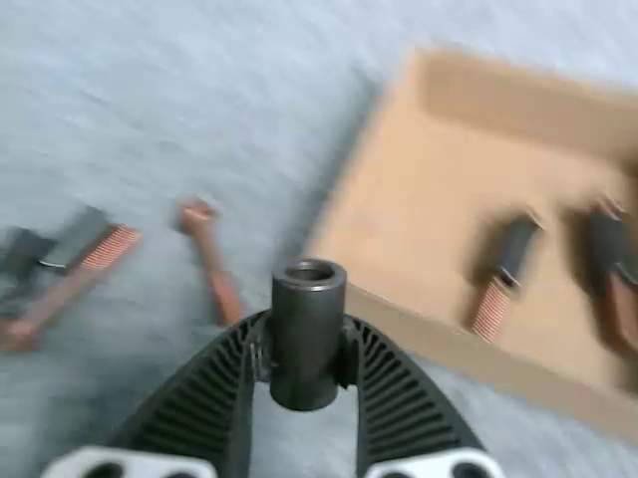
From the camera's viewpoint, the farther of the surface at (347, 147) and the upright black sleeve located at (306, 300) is the surface at (347, 147).
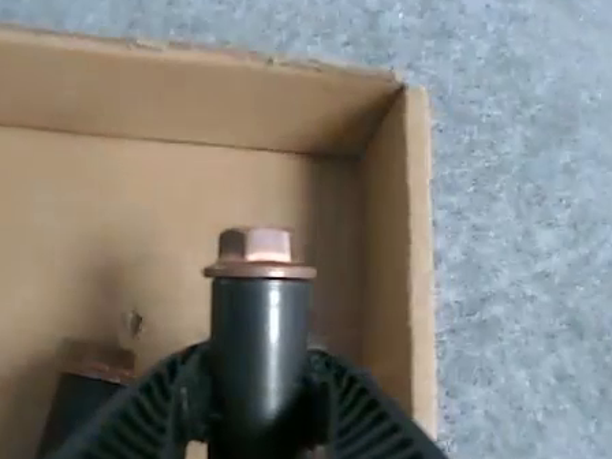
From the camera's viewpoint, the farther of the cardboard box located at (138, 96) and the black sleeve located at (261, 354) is the cardboard box.
